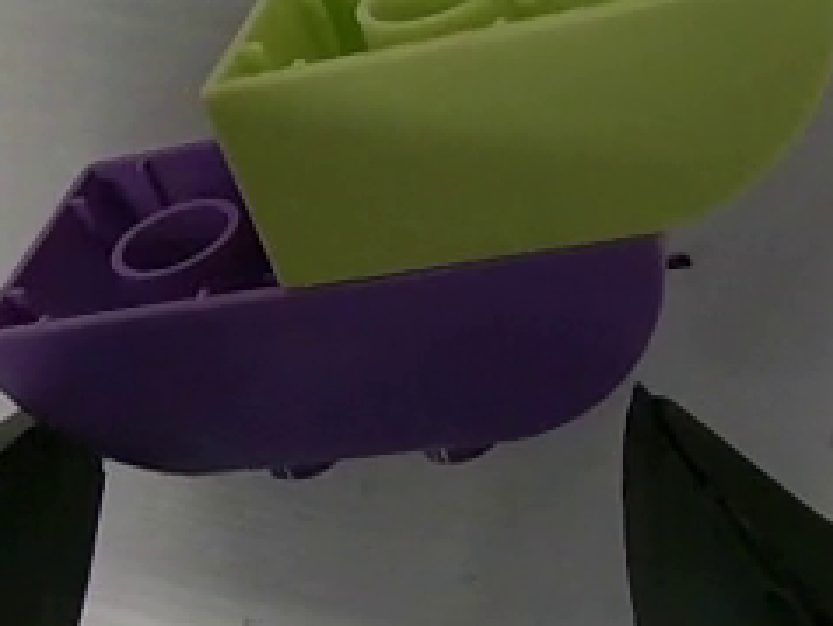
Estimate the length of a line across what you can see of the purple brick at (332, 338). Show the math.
Real size ≈ 5.5 cm
Edge pixels: (17, 270), (605, 397)
Size in pixels = √((605 - 17)² + (397 - 270)²) = 602 px
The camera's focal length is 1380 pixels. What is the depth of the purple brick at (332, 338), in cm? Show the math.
Depth = focal length × real size / size in pixels = 1380 × 5.5 / 602 = 12.6 cm
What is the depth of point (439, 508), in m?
0.169
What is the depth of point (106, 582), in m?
0.188
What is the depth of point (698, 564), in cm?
11.3
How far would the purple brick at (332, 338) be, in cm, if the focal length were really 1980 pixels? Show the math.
Depth = focal length × real size / size in pixels = 1980 × 5.5 / 602 = 18.1 cm
